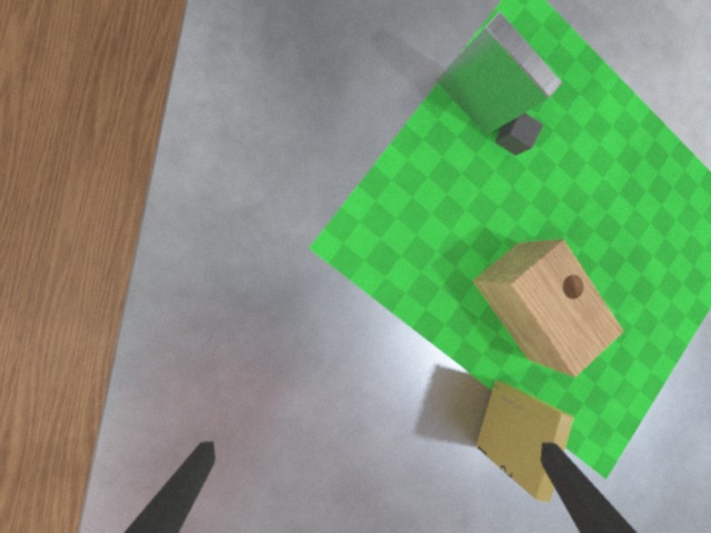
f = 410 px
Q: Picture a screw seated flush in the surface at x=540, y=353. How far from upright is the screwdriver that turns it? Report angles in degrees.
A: 90
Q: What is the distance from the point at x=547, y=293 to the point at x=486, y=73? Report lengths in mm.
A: 144
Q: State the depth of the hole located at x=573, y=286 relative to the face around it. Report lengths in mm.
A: 10
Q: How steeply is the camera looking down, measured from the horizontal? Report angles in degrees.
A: 78
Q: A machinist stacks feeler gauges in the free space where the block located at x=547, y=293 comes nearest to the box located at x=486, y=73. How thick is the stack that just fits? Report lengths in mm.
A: 84
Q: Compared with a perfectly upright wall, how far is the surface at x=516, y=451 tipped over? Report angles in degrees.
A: 0
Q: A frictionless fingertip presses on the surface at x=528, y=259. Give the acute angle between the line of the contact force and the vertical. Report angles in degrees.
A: 90
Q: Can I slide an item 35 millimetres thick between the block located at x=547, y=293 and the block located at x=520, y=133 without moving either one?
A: Yes.
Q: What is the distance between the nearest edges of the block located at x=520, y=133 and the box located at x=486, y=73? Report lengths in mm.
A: 5
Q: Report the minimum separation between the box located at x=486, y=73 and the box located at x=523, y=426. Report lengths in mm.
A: 183
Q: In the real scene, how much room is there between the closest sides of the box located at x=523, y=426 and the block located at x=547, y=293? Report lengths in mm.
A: 25
